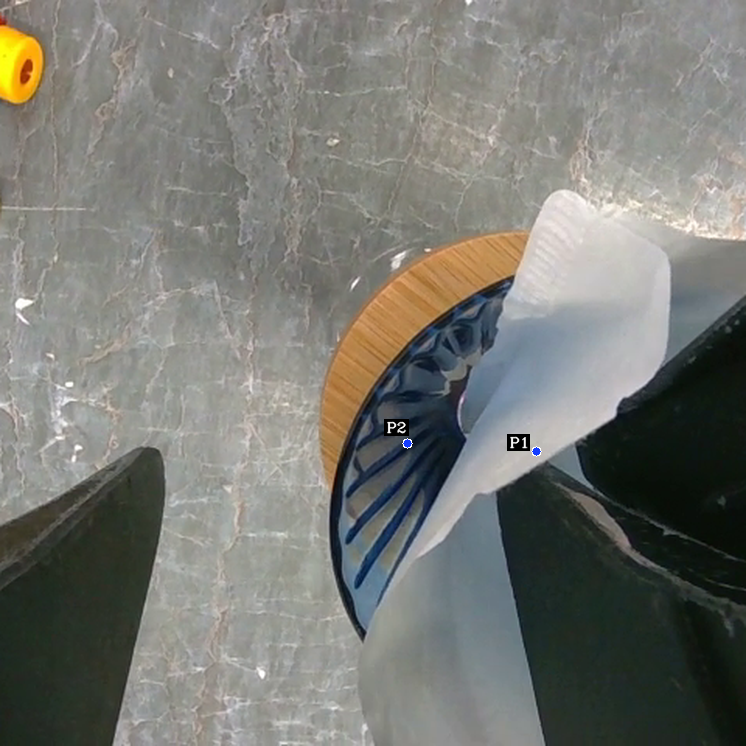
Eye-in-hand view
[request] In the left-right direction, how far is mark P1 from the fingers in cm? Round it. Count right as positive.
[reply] 3
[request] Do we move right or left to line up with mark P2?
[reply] right
